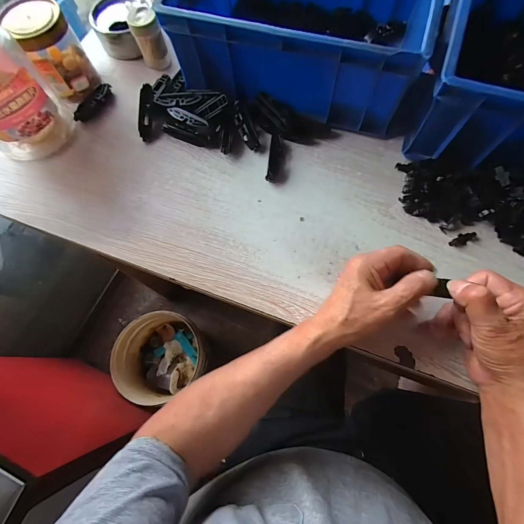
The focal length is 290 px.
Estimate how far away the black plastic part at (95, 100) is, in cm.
46.8
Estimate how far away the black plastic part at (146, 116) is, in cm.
44.5
